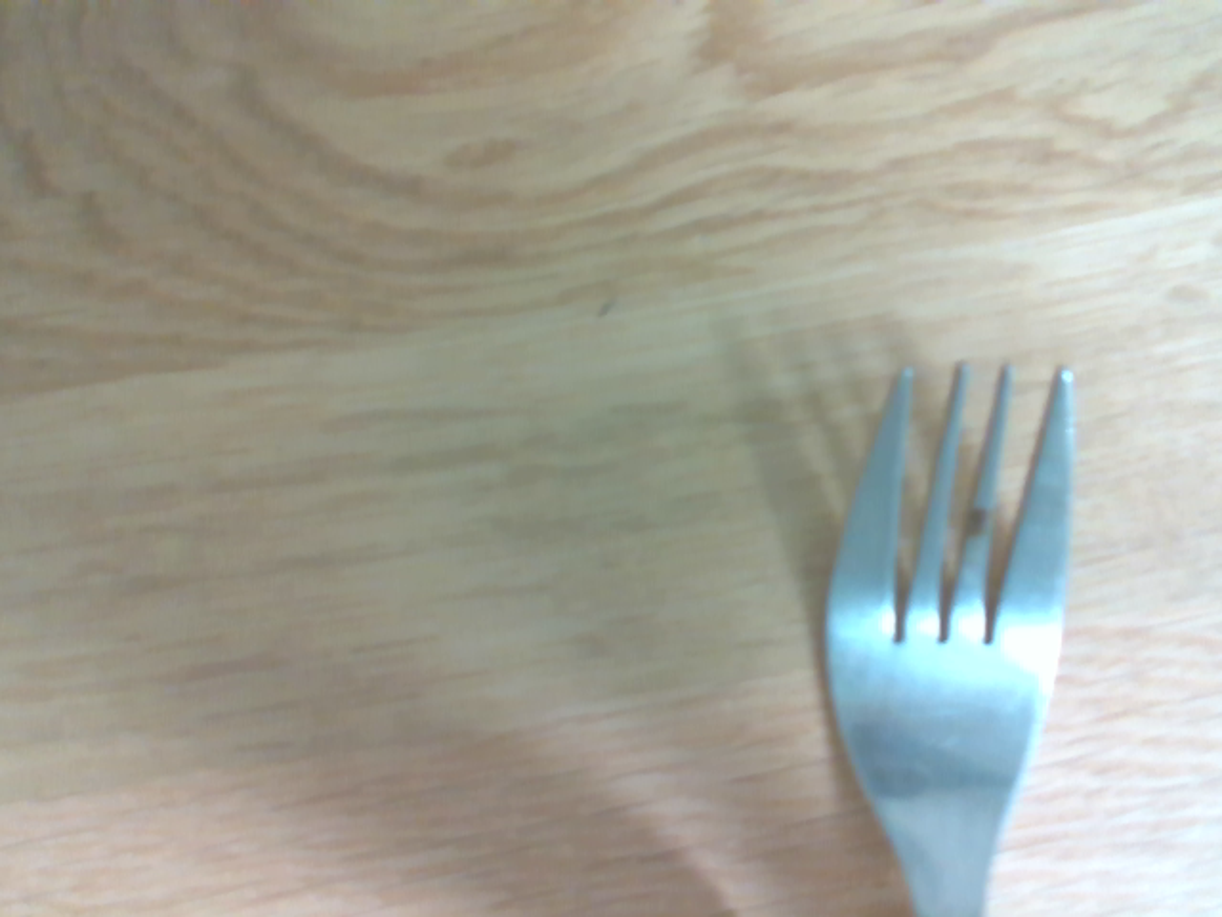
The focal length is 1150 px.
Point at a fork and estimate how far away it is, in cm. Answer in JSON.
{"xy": [940, 688], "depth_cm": 14.1}
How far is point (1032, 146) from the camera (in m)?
0.146
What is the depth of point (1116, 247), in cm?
14.6
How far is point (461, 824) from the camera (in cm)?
14.5
